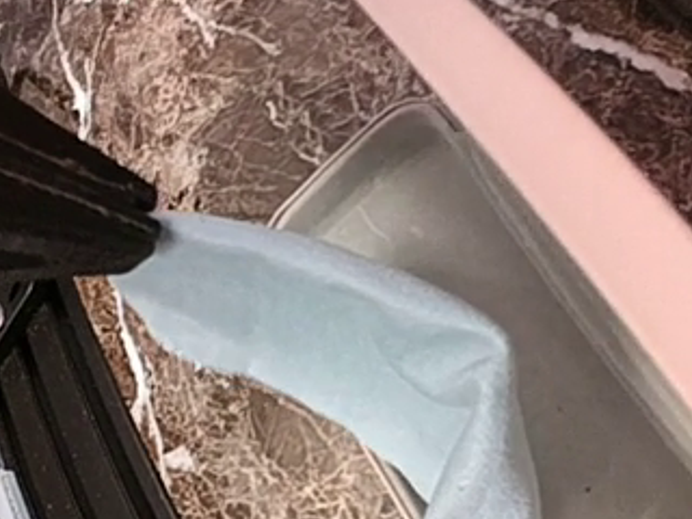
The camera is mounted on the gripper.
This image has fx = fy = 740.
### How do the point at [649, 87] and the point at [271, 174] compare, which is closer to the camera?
The point at [649, 87]

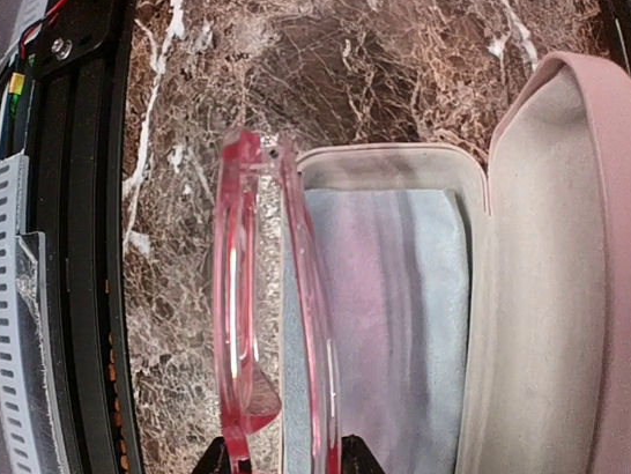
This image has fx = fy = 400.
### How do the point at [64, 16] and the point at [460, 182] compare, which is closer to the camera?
The point at [460, 182]

